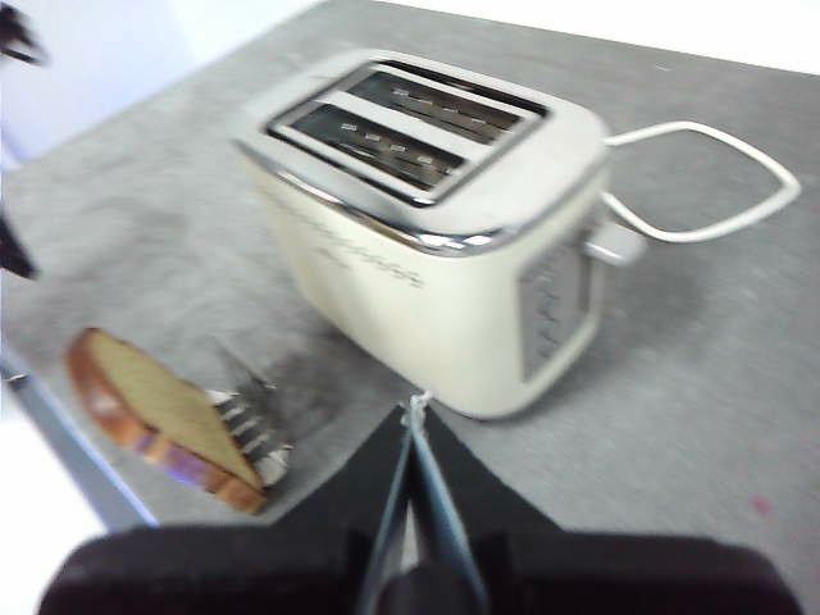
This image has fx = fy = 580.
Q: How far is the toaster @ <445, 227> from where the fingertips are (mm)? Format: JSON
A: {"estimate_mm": 178}
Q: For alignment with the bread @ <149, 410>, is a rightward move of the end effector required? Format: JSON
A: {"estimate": false}
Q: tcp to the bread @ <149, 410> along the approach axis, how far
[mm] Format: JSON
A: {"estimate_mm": 168}
